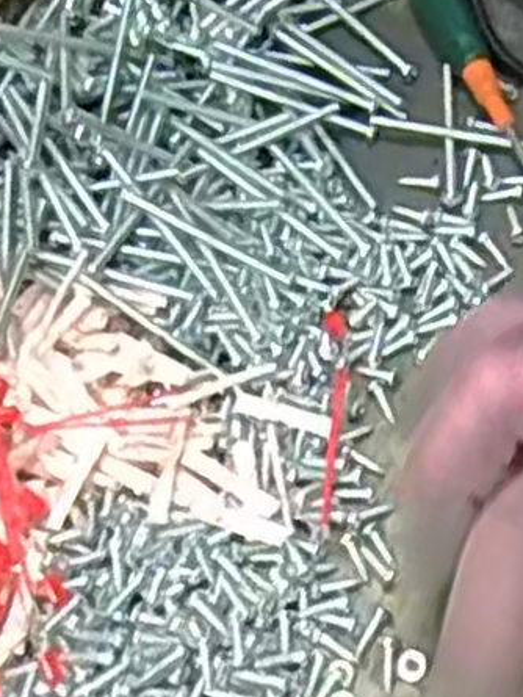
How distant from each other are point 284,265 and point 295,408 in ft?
0.16

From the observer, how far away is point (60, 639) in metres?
0.29

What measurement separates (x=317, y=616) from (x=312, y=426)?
0.167ft

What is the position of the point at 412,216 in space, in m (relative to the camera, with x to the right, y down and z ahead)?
(0.048, -0.042, 0.336)

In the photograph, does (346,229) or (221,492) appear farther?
(346,229)

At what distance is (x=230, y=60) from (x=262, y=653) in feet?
0.61

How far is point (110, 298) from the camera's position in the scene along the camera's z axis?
1.045 ft

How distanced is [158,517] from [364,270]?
0.10m

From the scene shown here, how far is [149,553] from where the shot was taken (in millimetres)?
297

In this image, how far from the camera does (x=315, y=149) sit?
346 millimetres

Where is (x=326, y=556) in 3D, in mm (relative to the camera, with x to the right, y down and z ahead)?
(18, 56, 295)

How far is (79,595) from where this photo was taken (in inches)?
11.50

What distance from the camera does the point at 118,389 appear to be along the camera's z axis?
1.025ft

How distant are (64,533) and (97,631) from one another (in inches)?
1.05

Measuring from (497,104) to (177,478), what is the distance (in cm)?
15.7

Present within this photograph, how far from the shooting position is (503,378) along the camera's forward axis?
218mm

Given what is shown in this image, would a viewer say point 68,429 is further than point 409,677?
Yes

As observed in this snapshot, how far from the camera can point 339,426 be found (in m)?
0.31

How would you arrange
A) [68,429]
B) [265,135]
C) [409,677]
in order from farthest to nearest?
1. [265,135]
2. [68,429]
3. [409,677]

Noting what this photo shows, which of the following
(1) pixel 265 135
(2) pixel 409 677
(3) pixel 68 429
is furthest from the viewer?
(1) pixel 265 135

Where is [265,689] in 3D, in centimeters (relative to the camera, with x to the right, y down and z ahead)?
(0.2, 8.5, 28.0)

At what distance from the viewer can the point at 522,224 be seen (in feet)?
1.08
